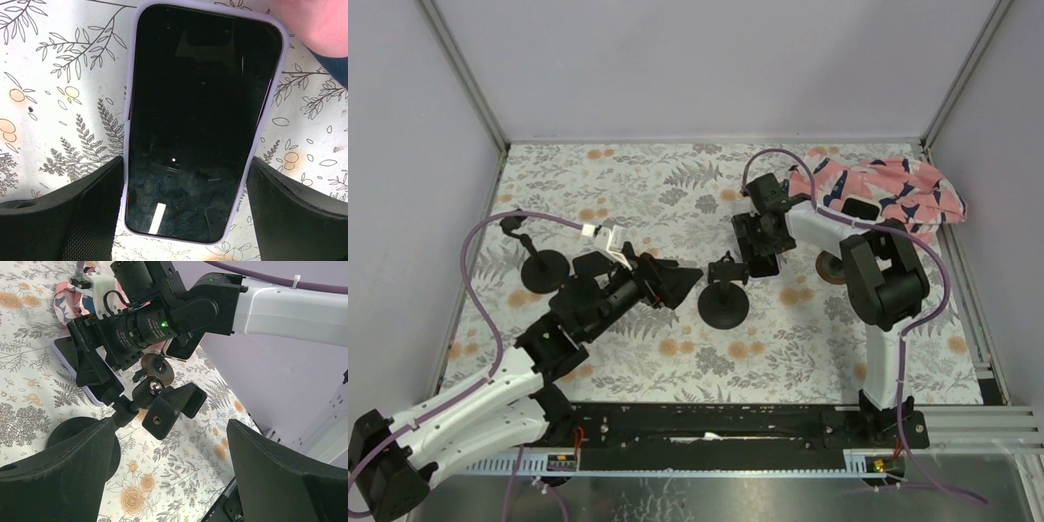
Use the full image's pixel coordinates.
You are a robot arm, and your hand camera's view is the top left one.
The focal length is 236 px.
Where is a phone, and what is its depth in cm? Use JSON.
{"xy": [202, 119], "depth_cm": 12.8}
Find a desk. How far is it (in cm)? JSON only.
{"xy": [36, 81], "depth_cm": 13.4}
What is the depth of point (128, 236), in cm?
18.6
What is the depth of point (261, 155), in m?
0.150
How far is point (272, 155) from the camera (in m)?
0.150
